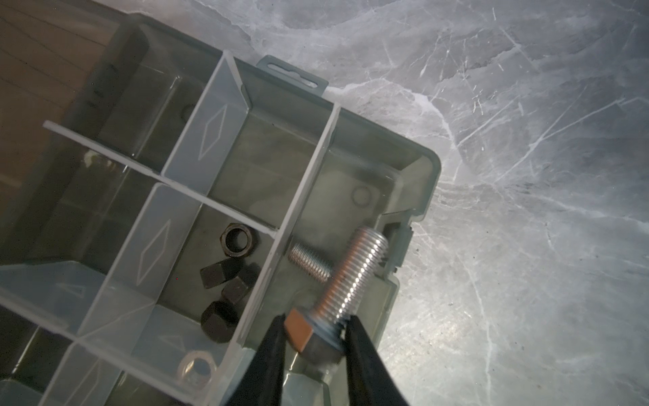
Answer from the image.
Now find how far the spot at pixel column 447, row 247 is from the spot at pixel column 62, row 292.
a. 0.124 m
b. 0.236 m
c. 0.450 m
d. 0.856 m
b

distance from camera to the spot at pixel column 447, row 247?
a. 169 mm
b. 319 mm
a

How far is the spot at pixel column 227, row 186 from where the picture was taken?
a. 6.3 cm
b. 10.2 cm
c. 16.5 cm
c

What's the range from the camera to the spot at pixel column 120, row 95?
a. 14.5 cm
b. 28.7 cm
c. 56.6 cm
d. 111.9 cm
a

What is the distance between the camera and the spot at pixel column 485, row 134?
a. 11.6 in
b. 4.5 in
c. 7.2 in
c

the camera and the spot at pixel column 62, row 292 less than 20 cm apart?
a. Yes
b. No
a

